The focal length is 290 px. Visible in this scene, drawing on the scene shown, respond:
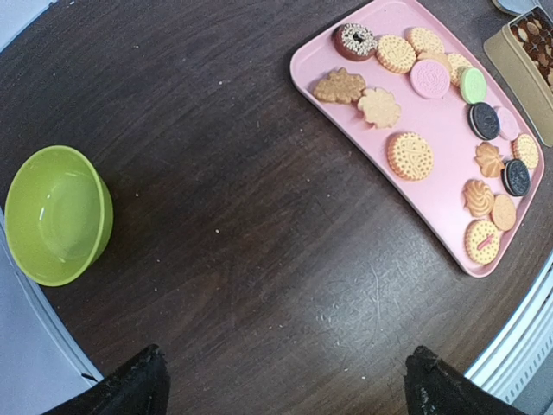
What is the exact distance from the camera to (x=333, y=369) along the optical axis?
0.247m

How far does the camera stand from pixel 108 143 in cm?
23.9

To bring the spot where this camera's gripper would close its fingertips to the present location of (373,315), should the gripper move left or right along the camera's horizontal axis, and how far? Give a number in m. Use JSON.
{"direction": "right", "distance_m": 0.083}

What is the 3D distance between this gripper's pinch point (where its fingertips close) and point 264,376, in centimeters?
17.5

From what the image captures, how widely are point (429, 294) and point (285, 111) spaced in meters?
0.228

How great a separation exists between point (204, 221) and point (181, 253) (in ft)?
0.112

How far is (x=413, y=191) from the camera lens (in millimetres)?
262

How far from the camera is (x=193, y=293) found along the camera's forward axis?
23.9 cm

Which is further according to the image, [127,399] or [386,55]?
[386,55]

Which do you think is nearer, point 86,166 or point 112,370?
point 86,166

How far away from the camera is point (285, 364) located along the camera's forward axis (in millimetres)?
242

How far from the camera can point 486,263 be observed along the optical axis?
260mm

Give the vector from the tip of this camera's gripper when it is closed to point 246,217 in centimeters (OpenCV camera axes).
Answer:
(-3.3, -5.2, 15.5)

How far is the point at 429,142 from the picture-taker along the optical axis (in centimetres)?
26.9

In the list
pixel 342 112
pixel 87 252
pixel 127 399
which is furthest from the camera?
pixel 342 112

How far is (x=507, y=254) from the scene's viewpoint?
0.905ft

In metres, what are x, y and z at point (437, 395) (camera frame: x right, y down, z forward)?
(0.046, 0.054, 0.068)

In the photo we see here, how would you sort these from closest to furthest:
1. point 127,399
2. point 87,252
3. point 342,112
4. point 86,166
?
point 127,399 → point 86,166 → point 87,252 → point 342,112

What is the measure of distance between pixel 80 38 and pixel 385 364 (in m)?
0.494

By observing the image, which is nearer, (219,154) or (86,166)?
(86,166)

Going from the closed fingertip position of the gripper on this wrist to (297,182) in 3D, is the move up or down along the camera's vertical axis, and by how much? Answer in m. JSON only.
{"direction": "up", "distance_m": 0.082}

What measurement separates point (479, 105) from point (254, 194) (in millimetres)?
274

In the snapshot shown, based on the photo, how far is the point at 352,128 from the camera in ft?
0.851

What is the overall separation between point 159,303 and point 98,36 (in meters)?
0.302

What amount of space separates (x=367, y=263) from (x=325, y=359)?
0.321 feet

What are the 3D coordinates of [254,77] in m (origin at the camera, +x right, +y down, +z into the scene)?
(-0.028, -0.134, 0.258)

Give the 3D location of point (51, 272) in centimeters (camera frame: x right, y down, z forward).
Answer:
(-19.6, 4.8, 18.9)
